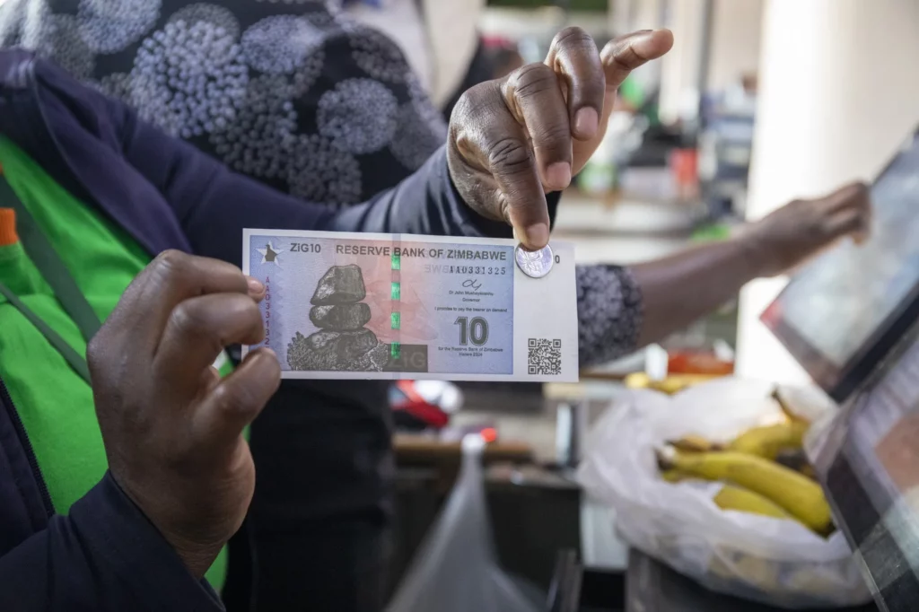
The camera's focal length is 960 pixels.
From the lens, the white plastic bag seen at x=694, y=508 is about 98.1 cm away.
The banana seen at x=759, y=483 sits 102.8 cm from the camera.
The camera is separated from the point at x=20, y=164 by 78.1 cm.
The distance between the camera and the bunch of bananas comes out to 103.4 cm.
As the crow flies, the bunch of bananas seen at x=756, y=471 to the banana seen at x=759, y=483 is 1.2 cm.
The point at x=58, y=436 is at a depth of 71.7 cm.
In this image, the depth of the point at x=820, y=259 is roughly 113.2 cm.
